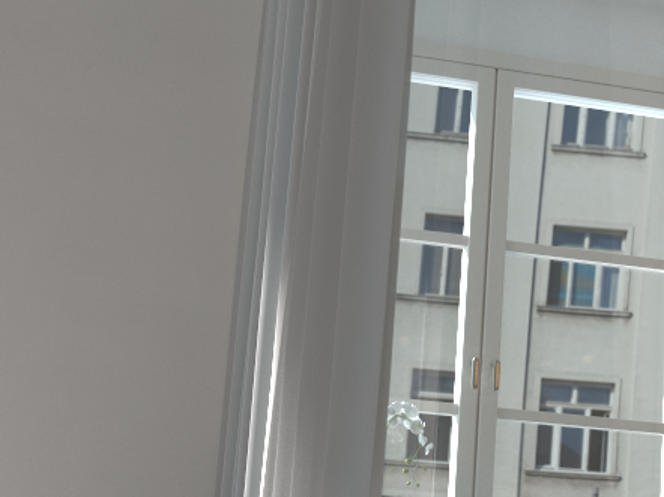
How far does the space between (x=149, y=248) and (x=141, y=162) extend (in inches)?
7.7

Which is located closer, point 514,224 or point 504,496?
point 504,496

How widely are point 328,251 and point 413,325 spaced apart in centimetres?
25

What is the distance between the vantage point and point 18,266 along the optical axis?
2951 millimetres

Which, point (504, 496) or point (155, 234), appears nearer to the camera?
point (504, 496)

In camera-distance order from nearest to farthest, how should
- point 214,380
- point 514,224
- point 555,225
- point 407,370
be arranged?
point 555,225
point 514,224
point 407,370
point 214,380

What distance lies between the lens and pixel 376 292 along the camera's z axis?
1.20 meters

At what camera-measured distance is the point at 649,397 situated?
0.72 m

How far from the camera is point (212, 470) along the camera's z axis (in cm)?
290

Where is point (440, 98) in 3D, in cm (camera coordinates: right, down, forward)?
(12, -16, 143)

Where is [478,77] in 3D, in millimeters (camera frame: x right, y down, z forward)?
(137, -159, 1257)

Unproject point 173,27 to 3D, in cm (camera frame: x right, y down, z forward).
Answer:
(-36, -50, 314)

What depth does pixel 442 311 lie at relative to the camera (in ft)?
4.25

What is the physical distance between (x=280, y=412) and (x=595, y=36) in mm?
464

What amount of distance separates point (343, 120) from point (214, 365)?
176 centimetres

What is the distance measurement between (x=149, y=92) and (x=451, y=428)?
2.03 meters

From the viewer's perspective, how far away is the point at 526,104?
1.07m

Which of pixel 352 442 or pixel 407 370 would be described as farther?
pixel 407 370

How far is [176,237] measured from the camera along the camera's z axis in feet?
9.90

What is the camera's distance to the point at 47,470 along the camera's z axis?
2848 millimetres

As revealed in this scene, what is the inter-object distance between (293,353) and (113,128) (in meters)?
1.94

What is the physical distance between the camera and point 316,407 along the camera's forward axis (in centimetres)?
118

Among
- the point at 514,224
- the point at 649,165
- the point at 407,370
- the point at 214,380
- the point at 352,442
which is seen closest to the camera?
the point at 649,165
